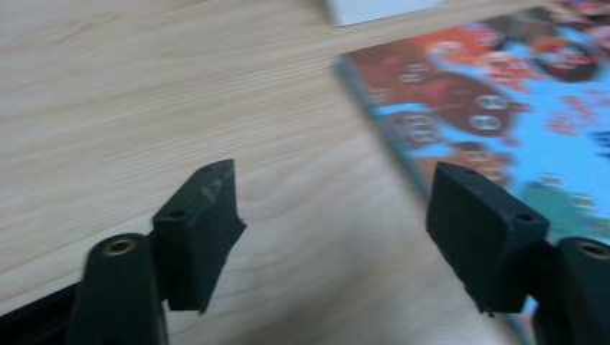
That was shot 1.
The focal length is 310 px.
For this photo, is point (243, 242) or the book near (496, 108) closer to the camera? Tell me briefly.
That's point (243, 242).

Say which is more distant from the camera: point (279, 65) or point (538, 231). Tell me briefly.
Probably point (279, 65).

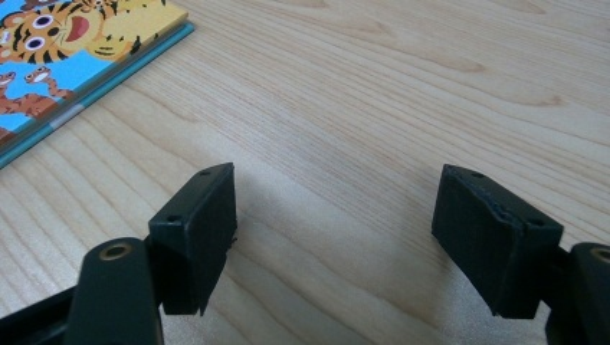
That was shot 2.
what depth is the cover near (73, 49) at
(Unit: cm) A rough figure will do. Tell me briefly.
The camera is 13 centimeters from the cover near (73, 49).

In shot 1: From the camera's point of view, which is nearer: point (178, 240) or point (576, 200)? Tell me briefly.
Point (178, 240).

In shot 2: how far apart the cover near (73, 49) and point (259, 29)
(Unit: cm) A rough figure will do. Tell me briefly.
Straight line: 8 centimeters.

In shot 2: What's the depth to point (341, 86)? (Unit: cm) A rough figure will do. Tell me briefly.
The depth is 14 centimeters.

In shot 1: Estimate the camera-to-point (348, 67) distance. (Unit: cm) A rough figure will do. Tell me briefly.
Close to 17 centimeters.

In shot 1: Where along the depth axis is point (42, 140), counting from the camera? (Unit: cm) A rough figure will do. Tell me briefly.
It's about 15 centimeters away.

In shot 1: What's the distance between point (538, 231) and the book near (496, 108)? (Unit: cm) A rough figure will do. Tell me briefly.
My estimate is 11 centimeters.

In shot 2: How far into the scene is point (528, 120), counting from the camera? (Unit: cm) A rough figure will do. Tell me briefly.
Depth: 13 centimeters.

